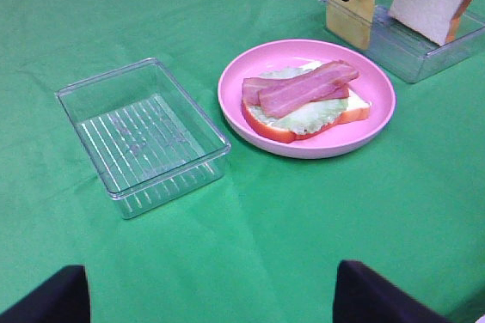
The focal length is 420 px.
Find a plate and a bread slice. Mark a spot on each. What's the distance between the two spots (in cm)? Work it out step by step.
Plate: at (273, 56), depth: about 58.4 cm
Bread slice: at (432, 15), depth: about 60.6 cm
Gap in the image plane: about 23.5 cm
Depth gap = 60.6 - 58.4 = 2.2 cm
Straight-line distance = sqrt(gap in the image plane^2 + depth gap^2) = sqrt(23.5^2 + 2.2^2) = 23.6 cm
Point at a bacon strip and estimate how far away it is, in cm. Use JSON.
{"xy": [286, 96], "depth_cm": 50.6}
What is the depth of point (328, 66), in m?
0.532
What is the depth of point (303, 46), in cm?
58.2
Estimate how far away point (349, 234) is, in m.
0.418
